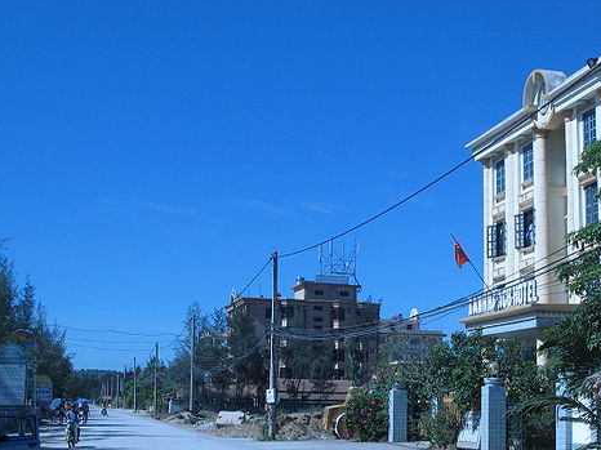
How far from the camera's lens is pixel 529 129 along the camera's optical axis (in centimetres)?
4048

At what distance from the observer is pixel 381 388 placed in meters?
39.9

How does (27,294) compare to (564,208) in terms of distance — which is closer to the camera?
(564,208)

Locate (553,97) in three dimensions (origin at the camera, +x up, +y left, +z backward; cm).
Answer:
(549, -1091, -3864)

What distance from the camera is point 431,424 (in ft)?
108

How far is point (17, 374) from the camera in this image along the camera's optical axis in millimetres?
31337

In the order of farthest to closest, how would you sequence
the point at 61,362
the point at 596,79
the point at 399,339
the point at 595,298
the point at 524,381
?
1. the point at 61,362
2. the point at 399,339
3. the point at 596,79
4. the point at 524,381
5. the point at 595,298

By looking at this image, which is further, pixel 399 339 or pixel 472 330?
pixel 399 339

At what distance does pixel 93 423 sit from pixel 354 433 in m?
39.7

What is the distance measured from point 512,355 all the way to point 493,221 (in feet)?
47.9

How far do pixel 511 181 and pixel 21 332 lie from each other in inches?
909

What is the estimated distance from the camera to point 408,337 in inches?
1893

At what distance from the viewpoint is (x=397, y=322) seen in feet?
121

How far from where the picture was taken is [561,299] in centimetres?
3756

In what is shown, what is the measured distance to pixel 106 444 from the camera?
39.1 meters

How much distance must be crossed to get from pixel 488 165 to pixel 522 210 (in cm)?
517

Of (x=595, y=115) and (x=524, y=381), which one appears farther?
(x=595, y=115)

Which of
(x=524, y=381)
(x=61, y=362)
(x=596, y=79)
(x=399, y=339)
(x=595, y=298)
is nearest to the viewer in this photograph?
(x=595, y=298)

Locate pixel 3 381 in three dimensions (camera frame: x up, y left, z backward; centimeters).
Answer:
(-533, 1011, -3116)

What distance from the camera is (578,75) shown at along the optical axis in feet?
120

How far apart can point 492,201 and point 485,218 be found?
1087mm

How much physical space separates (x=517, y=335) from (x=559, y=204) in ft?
28.1

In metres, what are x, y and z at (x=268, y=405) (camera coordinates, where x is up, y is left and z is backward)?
(-8.86, 1.54, -44.17)
